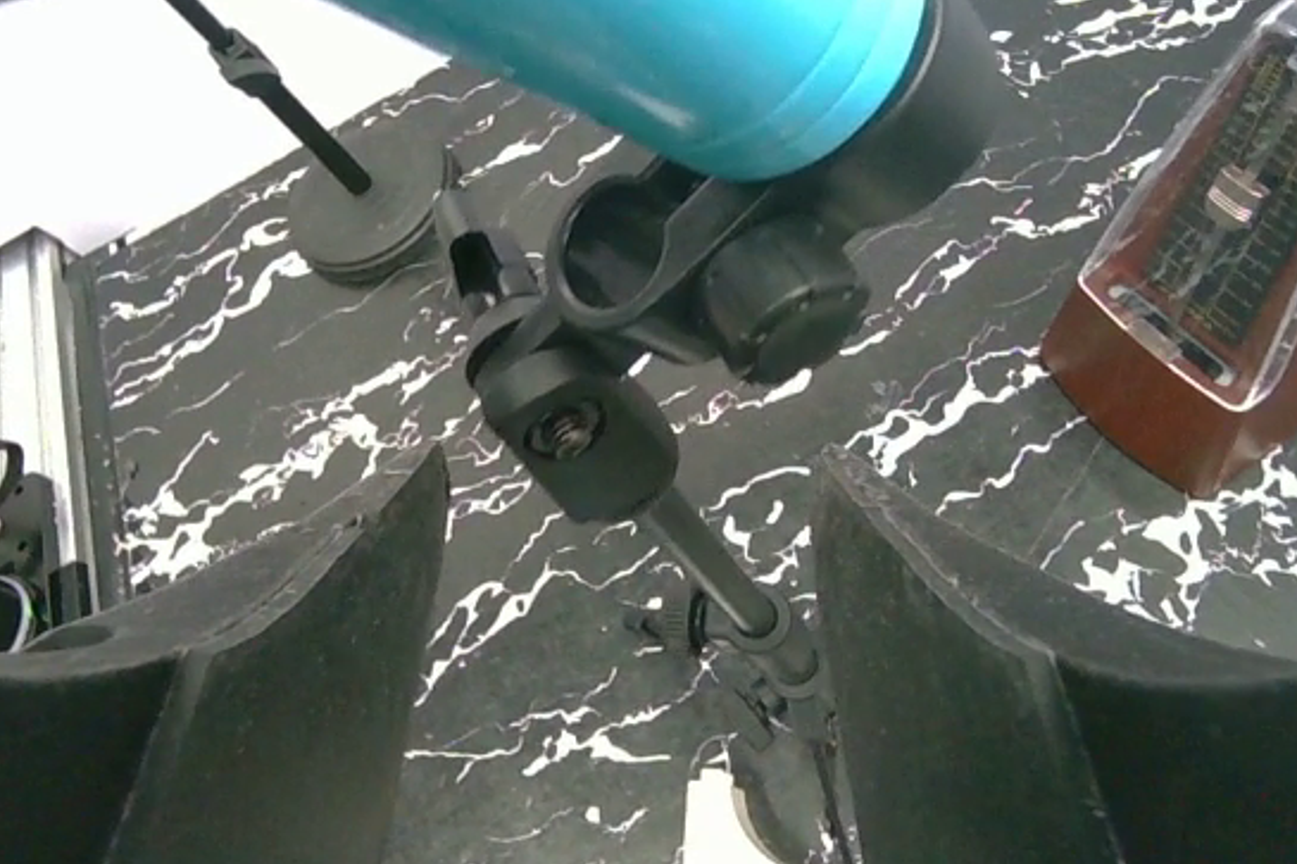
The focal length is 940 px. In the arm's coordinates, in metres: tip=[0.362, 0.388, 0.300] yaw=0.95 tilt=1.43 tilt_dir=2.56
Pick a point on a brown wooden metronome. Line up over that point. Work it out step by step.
Brown wooden metronome: pixel (1229, 241)
Going straight down, the gripper lands at: (624, 469)
Error right in the picture ~ 0.161 m
Error up in the picture ~ 0.126 m
Picture right, in the arm's axes = (cos(yaw), sin(yaw)) = (cos(0.95), sin(0.95)) = (0.582, 0.813)
Picture up, in the arm's axes = (-sin(yaw), cos(yaw)) = (-0.813, 0.582)
Move = error right * picture right + error up * picture up = 0.161 * (0.582, 0.813) + 0.126 * (-0.813, 0.582) = (-0.009, 0.204) m
Goal = tip + move = (0.362, 0.388) + (-0.009, 0.204) = (0.353, 0.592) m
Length of the move = sqrt((-0.009)**2 + 0.204**2) = 0.204 m
Lined up before the move (within 0.02 m)? 0.204 >= 0.02, so no
